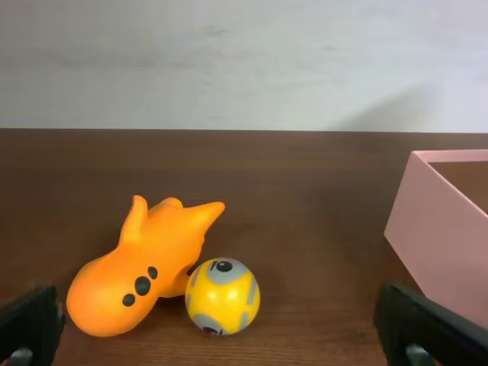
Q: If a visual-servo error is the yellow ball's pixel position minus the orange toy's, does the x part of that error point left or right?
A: Right
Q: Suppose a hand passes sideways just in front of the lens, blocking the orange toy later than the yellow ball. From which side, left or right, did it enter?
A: Right
